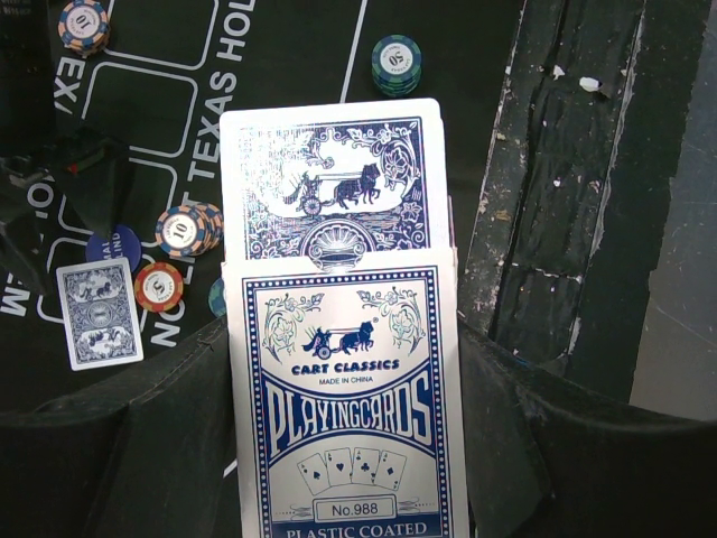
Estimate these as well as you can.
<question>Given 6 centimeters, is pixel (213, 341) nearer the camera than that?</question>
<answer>No.</answer>
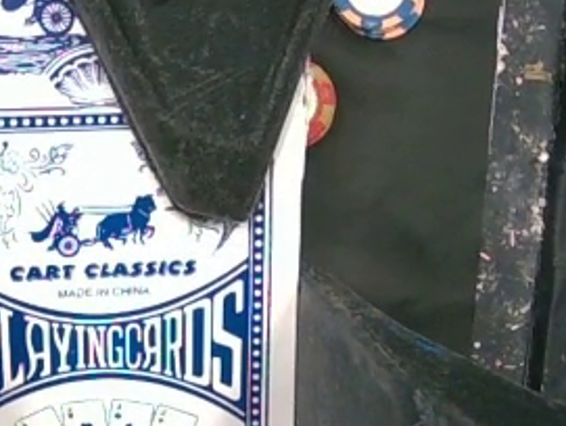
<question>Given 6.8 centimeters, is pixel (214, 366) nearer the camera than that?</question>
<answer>No.</answer>
